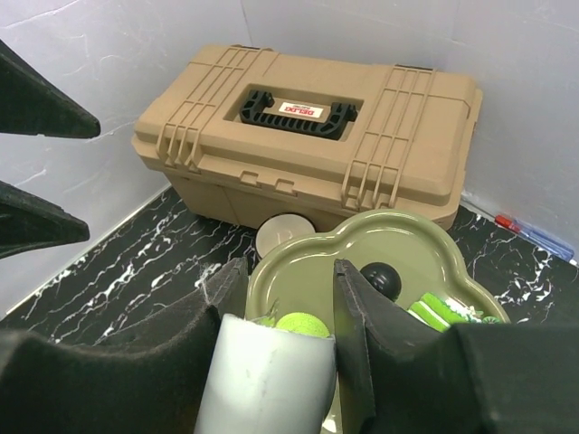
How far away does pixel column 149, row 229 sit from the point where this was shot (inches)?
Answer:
roughly 28.1 inches
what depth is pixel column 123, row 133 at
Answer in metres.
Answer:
roughly 0.698 metres
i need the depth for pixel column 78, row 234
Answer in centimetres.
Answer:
roughly 20.4 centimetres
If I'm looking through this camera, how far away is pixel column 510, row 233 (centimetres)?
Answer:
roughly 59.2 centimetres
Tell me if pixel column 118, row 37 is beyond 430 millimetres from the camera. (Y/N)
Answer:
Y
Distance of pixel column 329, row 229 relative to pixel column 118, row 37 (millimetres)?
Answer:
roughly 436 millimetres
